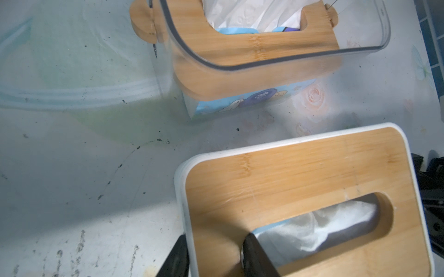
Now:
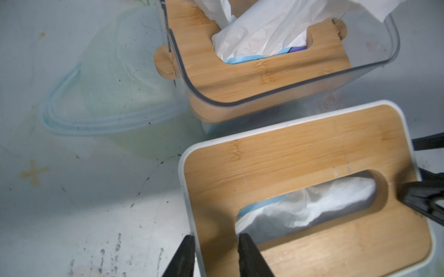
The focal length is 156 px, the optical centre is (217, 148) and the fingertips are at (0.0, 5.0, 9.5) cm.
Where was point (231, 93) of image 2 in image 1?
[227, 60]
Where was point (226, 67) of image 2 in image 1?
[218, 36]
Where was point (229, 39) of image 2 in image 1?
[223, 1]
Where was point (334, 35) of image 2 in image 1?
[326, 21]
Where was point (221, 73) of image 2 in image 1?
[212, 42]
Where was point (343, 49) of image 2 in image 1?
[334, 36]
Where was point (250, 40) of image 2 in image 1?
[246, 7]
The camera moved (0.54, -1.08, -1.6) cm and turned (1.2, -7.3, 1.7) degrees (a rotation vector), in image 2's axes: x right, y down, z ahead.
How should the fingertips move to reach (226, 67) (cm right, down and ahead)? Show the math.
Match in image 1: (218, 36)
Lens distortion: small
Corrected for the turn = (218, 36) rotated by (-1.2, 7.3, -1.7) degrees = (235, 40)
Parallax in y = 40 - 67 = -27 px
Pixels from centre = 40 - 148 = -108 px
Depth = (focal length × move down - pixels from centre × move ahead) / parallax = (156 × (-1.08) - (-108) × (-1.6)) / (-27) = (-168.48 - 172.8) / (-27) = -341.28 / (-27) = 12.6 cm
Right of the camera ≈ 0.7 cm
Down from the camera ≈ -6.2 cm
From the fingertips = (right, down, depth) - fingertips = (0.7, -6.2, 12.6) - (0.0, 5.0, 9.5) = (0.7, -11.2, 3.1) cm
Between the fingers? no
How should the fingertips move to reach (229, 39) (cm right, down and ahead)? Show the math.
Match in image 1: (223, 1)
Lens distortion: small
Corrected for the turn = (223, 1) rotated by (-1.2, 7.3, -1.7) degrees = (238, 5)
Parallax in y = 5 - 39 = -34 px
Pixels from centre = 5 - 148 = -143 px
Depth = (focal length × move down - pixels from centre × move ahead) / parallax = (156 × (-1.08) - (-143) × (-1.6)) / (-34) = (-168.48 - 228.8) / (-34) = -397.28 / (-34) = 11.7 cm
Right of the camera ≈ 1.0 cm
Down from the camera ≈ -7.7 cm
From the fingertips = (right, down, depth) - fingertips = (1.0, -7.7, 11.7) - (0.0, 5.0, 9.5) = (1.0, -12.7, 2.2) cm
Between the fingers? no
